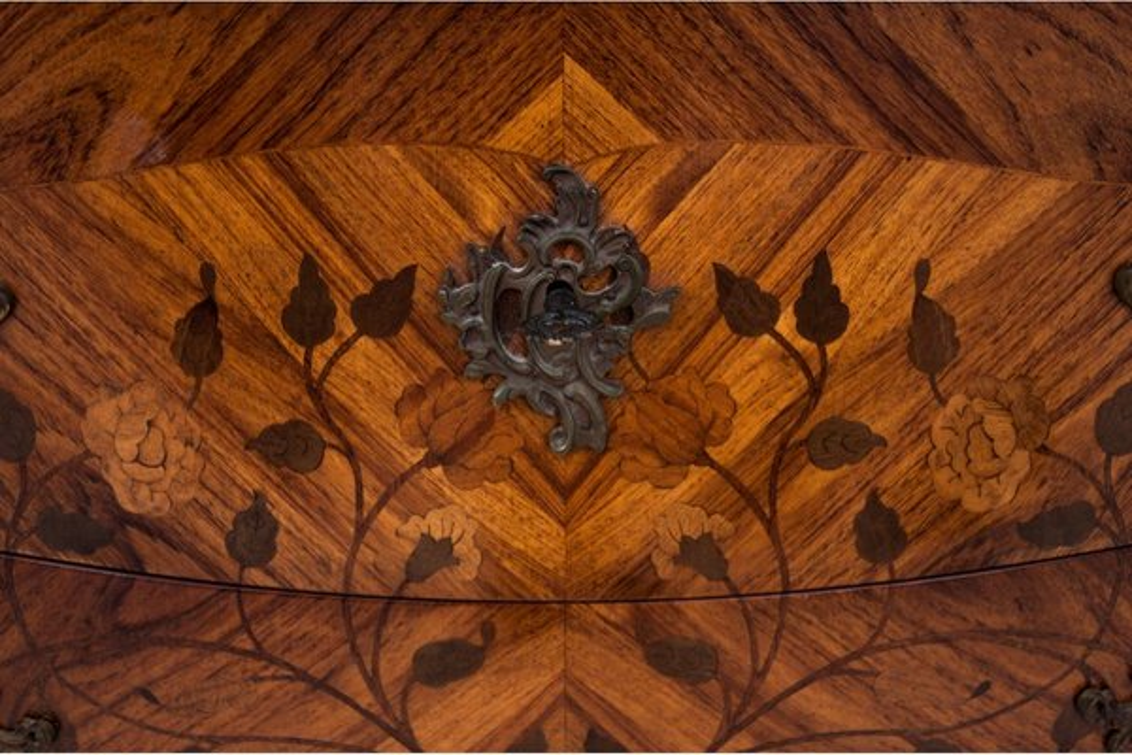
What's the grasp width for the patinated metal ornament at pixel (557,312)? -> roughly 8.1 centimeters
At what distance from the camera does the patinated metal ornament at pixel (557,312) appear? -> It's 65.1 centimeters away.
